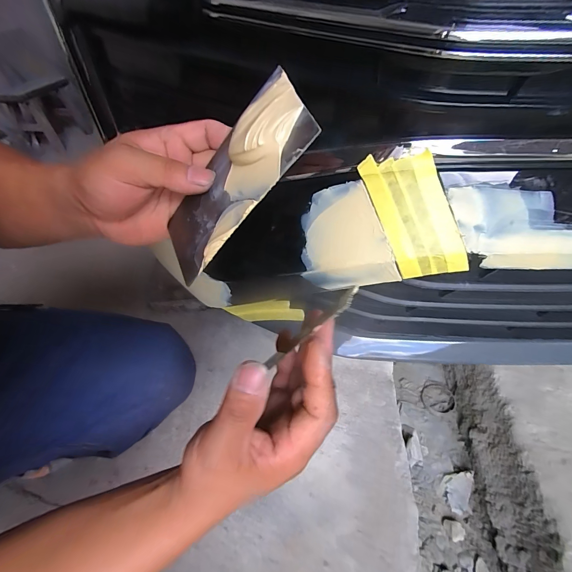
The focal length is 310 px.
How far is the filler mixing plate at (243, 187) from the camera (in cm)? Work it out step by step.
Edges: (299, 96), (176, 256)
Physical size ≈ 13.3 cm
Size in pixels = √((299 − 176)² + (256 − 96)²) = 202 px
Distance = focal length × physical size / size in pixels = 310 × 13.3 / 202 = 20.4 cm
